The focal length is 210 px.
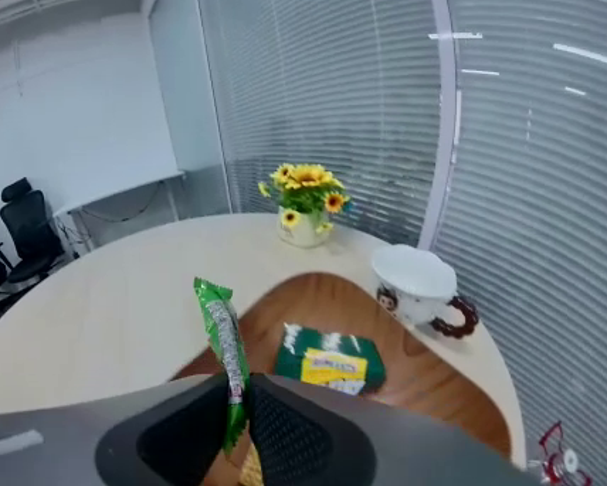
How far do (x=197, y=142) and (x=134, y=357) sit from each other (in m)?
1.496

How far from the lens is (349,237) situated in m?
0.527

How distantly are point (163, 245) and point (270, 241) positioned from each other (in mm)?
288

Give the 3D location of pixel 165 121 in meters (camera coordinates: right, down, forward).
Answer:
(-1.221, -1.207, 1.623)

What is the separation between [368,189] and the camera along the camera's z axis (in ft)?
2.140

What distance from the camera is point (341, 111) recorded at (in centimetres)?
61.0

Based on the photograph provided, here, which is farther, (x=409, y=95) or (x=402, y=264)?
(x=409, y=95)

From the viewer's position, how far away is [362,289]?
0.222m

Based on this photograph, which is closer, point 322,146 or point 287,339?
point 287,339

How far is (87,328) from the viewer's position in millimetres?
221

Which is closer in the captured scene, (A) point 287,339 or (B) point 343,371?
(B) point 343,371

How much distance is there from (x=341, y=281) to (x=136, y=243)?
23.41 inches

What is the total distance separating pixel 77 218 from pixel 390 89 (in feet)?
7.669

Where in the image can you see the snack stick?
[217, 332]

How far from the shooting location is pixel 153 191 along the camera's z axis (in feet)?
5.724

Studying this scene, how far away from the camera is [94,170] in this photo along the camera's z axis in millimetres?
1341

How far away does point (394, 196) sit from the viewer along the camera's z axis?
601 mm

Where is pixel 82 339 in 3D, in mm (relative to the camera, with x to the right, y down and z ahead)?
(-340, 148, 200)
